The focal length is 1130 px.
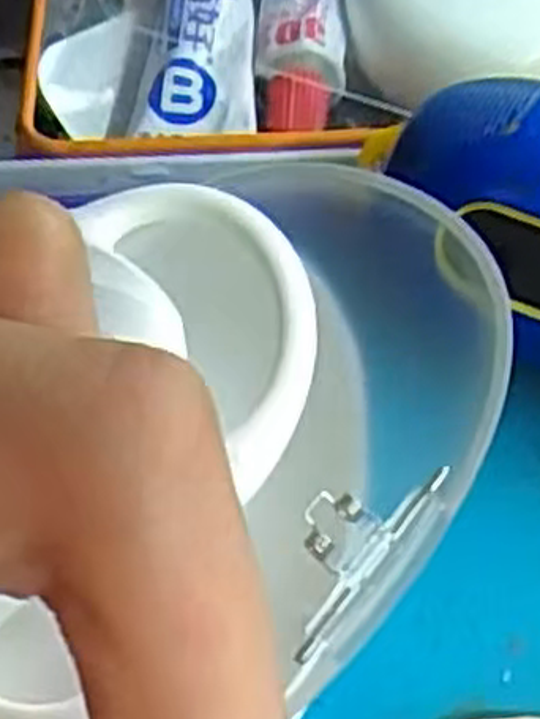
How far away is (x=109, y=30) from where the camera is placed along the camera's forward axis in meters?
0.20

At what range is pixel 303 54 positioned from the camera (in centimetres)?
18.9

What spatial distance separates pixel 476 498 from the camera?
148 millimetres

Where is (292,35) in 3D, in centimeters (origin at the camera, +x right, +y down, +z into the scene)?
(0.4, -5.4, 19.1)

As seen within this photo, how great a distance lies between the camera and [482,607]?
0.471 feet

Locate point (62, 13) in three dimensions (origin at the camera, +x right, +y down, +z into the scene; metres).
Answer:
(-0.037, -0.061, 0.200)

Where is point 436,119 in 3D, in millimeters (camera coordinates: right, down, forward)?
(22, -32, 153)

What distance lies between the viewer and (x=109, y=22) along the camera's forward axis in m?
0.20

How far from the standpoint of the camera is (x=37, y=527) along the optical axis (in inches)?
3.42

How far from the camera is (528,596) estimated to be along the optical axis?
5.69 inches

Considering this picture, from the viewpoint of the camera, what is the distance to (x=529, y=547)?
0.15 m

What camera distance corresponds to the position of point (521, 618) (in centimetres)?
14.3
